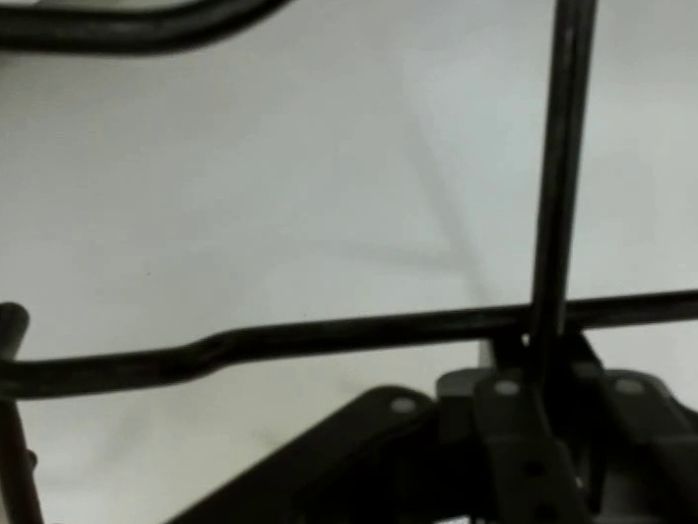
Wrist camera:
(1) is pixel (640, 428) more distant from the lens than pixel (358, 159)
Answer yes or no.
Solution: No.
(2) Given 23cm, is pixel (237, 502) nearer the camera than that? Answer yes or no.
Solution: Yes.
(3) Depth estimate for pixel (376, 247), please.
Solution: ~38.7cm.
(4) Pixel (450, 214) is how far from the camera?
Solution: ~37.8cm.
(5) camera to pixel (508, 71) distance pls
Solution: ~37.4cm.
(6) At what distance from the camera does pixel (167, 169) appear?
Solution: ~42.5cm.
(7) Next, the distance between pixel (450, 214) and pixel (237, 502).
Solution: ~29.5cm.
